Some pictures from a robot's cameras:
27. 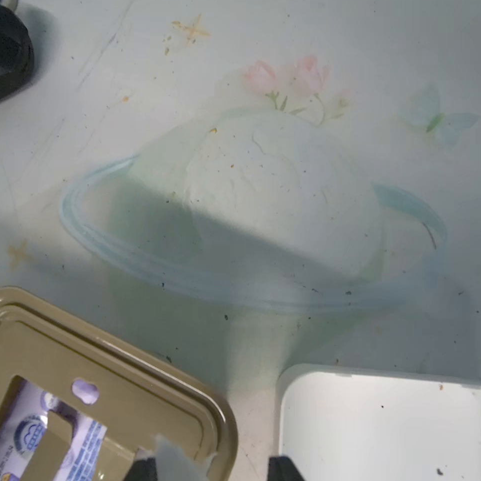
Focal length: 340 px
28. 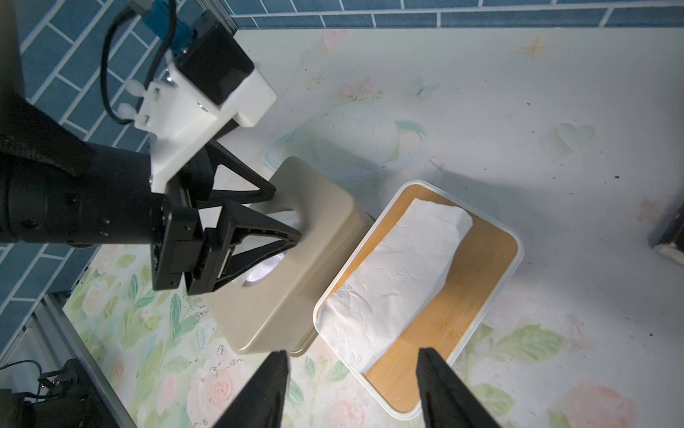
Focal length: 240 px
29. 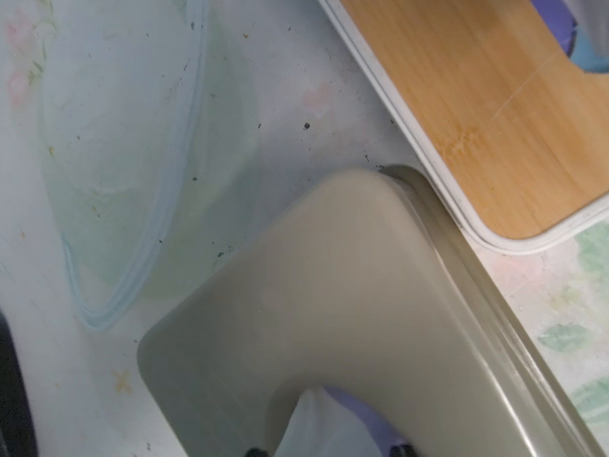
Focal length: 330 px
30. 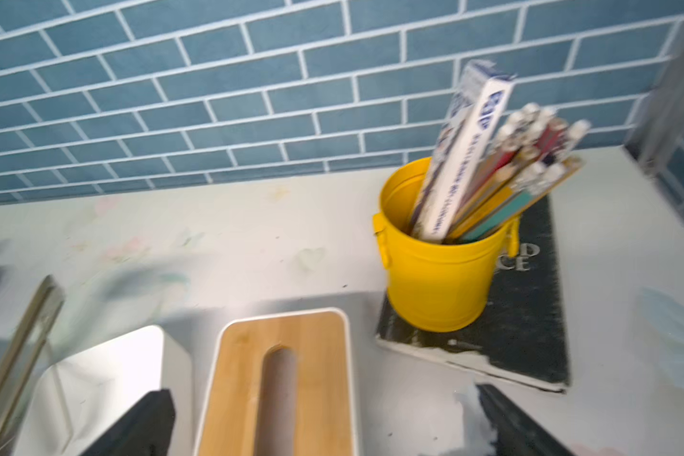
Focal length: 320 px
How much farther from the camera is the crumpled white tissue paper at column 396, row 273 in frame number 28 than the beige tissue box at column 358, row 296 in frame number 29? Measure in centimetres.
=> 8.7 cm
